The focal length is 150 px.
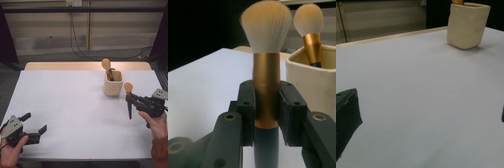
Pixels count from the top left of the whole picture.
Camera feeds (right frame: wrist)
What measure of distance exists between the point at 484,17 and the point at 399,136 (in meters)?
0.370

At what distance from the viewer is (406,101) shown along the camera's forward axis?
235 millimetres

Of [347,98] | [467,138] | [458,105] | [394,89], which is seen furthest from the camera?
[394,89]

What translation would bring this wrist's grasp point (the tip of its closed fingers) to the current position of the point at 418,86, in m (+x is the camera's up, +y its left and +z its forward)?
(0.003, 0.010, 0.156)

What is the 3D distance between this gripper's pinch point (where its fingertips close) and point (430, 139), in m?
0.090

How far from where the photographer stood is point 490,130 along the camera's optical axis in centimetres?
19.7

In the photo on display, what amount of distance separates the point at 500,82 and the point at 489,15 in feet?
2.683

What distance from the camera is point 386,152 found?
16.4 cm

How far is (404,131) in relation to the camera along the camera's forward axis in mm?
188

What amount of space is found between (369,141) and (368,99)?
0.246 ft

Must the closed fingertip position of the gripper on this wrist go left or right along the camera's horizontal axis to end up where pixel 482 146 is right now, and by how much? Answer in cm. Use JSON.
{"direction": "right", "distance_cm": 6.5}

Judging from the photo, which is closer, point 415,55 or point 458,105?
point 458,105

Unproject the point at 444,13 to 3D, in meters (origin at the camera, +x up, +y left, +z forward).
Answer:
(0.576, -0.203, 1.247)

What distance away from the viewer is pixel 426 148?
171 millimetres

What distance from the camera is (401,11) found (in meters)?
1.595

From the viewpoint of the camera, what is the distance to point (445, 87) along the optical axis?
0.895ft

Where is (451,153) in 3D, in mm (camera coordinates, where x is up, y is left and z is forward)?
(-77, -35, 168)

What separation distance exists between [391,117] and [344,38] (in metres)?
1.443

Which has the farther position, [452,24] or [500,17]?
[500,17]

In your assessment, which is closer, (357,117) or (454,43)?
(357,117)

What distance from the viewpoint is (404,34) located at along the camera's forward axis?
1.715ft

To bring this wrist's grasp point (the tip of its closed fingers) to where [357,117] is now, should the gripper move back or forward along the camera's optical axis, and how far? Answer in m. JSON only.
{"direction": "back", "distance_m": 0.030}

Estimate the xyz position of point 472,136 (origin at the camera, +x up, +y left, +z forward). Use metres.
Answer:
(-0.065, -0.065, 0.187)

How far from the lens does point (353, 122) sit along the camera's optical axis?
8.0cm

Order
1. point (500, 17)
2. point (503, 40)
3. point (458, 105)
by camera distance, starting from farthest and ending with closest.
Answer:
1. point (500, 17)
2. point (503, 40)
3. point (458, 105)

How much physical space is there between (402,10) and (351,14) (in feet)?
1.749

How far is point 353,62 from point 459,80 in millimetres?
234
